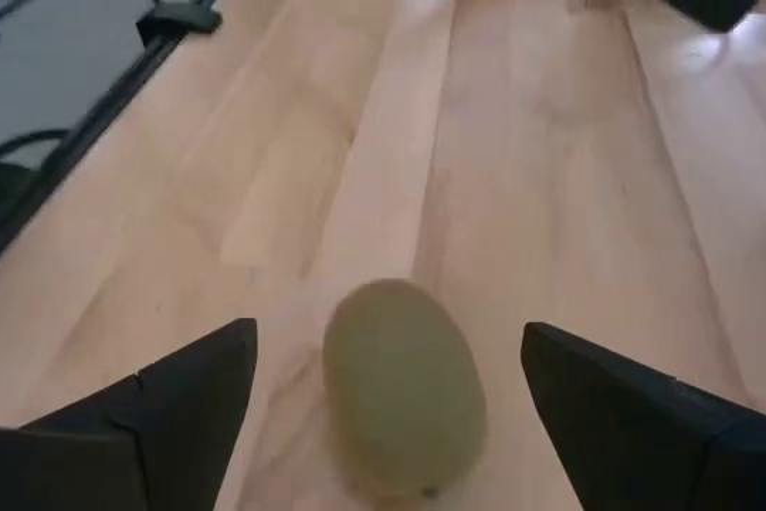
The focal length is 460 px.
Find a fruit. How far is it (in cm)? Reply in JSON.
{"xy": [404, 386], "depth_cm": 13.4}
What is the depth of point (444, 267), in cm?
21.7
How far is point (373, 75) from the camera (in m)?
0.314
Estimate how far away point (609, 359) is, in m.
0.082
